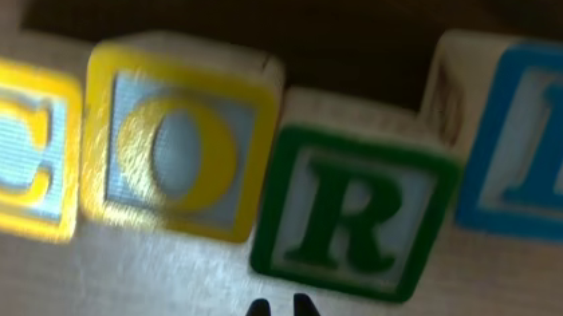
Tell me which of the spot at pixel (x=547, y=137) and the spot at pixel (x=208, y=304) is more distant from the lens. the spot at pixel (x=208, y=304)
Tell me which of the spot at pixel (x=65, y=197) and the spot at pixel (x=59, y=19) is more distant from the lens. the spot at pixel (x=59, y=19)
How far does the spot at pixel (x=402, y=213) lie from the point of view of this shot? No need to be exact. ~7 cm
